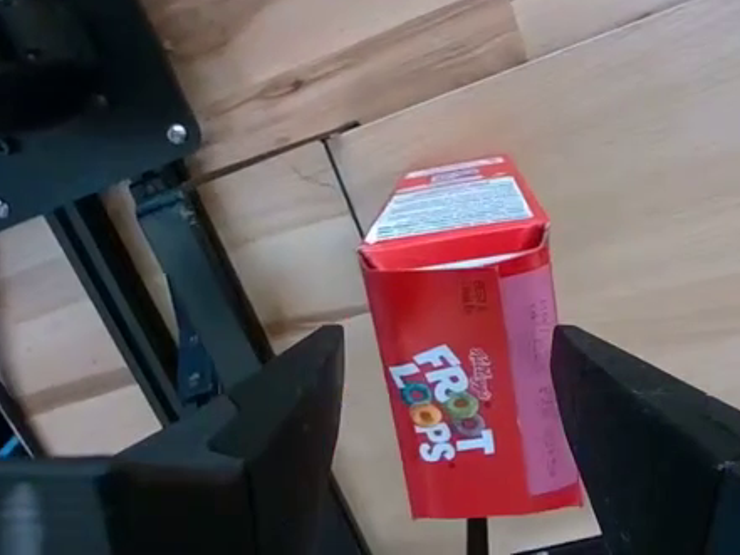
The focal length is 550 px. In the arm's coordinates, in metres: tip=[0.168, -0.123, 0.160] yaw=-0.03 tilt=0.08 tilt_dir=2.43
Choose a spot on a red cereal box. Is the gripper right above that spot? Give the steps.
Red cereal box: pixel (465, 354)
Where the gripper would land: (456, 345)
Error right in the image ≈ 0.002 m
Error up in the image ≈ -0.002 m
Image right, in the arm's axes = (cos(yaw), sin(yaw)) = (cos(-0.03), sin(-0.03)) = (1.000, -0.030)
Image up, in the arm's axes = (-sin(yaw), cos(yaw)) = (0.030, 1.000)
Move = error right · image right + error up · image up = 0.002 · (1.000, -0.030) + (-0.002) · (0.030, 1.000) = (0.002, -0.002) m
New position = tip + move = (0.168, -0.123) + (0.002, -0.002) = (0.170, -0.125) m
Distance to move = √(0.002² + (-0.002)²) = 0.003 m
Lined up (within 0.02 m)? 0.003 < 0.02, so yes
